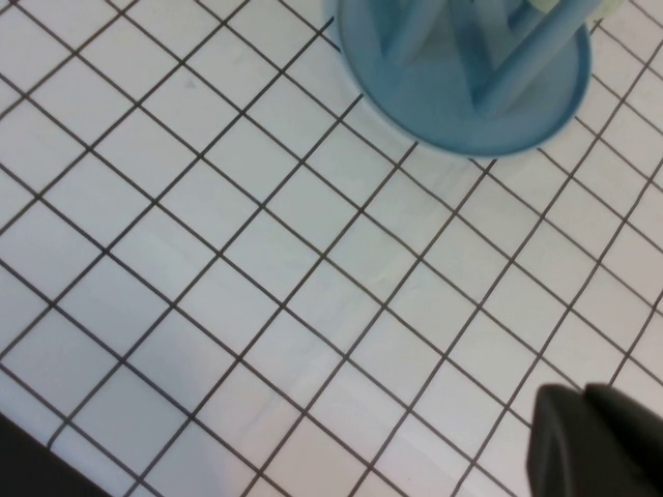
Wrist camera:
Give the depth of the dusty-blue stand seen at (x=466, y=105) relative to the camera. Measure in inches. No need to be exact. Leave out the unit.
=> 17
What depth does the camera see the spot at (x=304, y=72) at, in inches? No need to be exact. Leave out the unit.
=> 16
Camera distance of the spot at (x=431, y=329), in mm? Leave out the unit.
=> 389
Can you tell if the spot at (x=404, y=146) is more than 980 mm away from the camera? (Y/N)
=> N
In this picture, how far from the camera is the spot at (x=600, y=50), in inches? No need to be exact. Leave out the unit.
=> 19
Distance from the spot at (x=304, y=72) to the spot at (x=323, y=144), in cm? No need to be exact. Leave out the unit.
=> 5
